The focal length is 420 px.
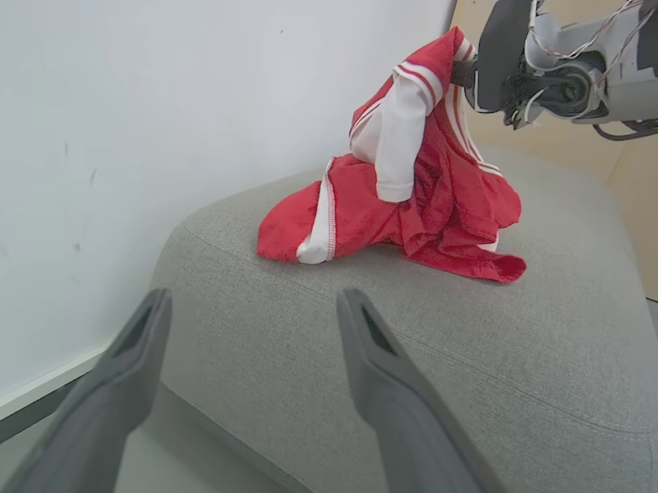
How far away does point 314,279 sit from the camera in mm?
422

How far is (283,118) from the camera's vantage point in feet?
2.747

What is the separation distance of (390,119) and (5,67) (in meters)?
0.372

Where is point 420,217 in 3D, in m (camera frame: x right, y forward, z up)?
(0.087, 0.435, 0.027)

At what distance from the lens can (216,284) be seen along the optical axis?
44.3cm

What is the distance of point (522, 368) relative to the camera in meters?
0.371

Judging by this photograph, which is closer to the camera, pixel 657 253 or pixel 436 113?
pixel 436 113

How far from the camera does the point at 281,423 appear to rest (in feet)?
1.422

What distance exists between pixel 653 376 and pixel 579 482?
0.124m

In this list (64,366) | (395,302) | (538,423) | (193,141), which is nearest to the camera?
(538,423)

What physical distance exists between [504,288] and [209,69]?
0.496 metres

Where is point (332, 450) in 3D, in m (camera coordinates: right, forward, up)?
(0.005, 0.414, -0.208)

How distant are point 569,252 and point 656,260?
40.35 inches

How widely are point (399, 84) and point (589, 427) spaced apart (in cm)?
32.2

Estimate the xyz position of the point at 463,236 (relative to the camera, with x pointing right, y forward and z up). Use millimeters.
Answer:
(129, 439, 9)

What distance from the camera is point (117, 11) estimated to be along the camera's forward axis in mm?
458

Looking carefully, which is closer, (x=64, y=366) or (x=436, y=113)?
(x=436, y=113)

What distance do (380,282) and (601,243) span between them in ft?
1.228

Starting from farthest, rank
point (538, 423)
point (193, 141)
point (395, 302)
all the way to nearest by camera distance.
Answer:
1. point (193, 141)
2. point (395, 302)
3. point (538, 423)

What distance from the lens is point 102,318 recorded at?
57.8 cm

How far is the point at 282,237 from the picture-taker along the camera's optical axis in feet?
1.395

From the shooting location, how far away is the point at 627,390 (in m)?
0.371
